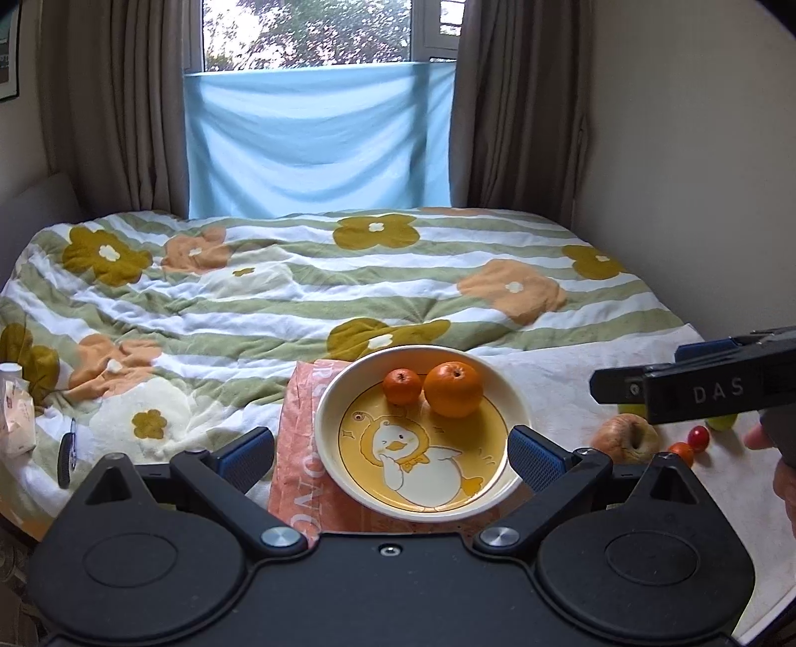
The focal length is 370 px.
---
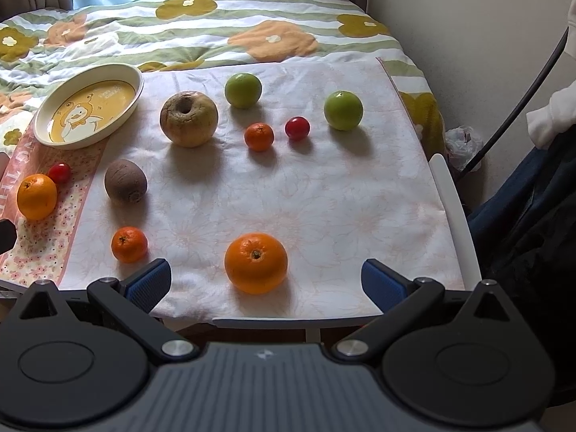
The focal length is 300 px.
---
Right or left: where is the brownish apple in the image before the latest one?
Right

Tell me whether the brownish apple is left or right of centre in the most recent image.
Left

